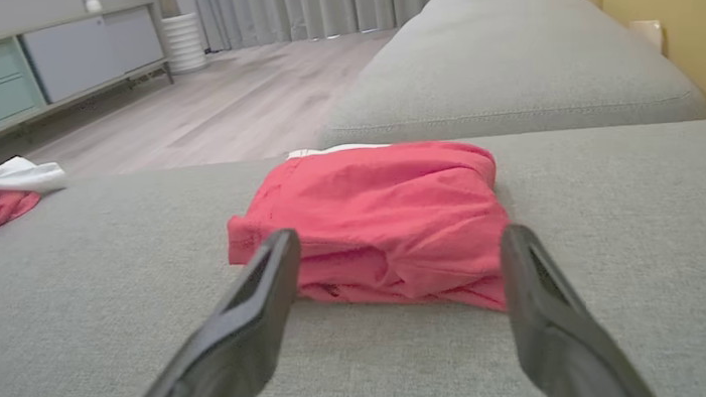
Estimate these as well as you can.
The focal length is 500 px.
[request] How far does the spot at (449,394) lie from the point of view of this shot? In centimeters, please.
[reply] 21.5 centimeters
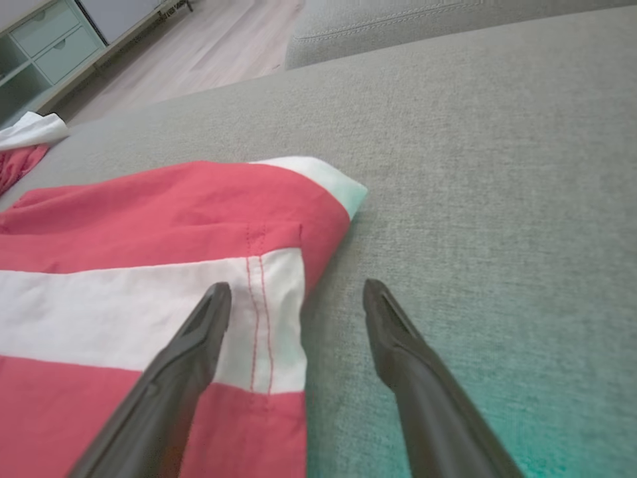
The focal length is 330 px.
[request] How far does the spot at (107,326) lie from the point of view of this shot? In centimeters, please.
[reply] 11.4 centimeters
